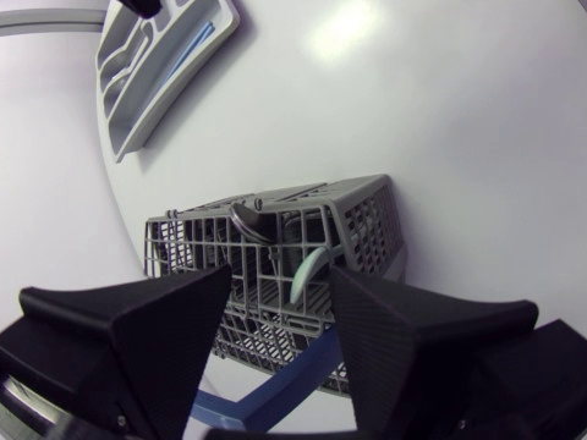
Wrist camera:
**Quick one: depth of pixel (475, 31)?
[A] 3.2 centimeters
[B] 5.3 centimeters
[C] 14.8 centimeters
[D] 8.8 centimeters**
[C]

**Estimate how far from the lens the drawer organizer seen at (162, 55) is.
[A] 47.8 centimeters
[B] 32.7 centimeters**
[B]

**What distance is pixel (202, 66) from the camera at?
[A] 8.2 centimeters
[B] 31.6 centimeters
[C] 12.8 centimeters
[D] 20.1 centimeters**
[B]

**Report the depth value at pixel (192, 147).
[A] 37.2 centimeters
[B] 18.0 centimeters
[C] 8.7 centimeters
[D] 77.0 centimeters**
[A]

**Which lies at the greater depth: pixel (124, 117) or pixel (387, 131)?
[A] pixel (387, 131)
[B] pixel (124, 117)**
[B]

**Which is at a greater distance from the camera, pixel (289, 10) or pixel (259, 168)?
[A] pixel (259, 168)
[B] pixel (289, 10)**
[A]

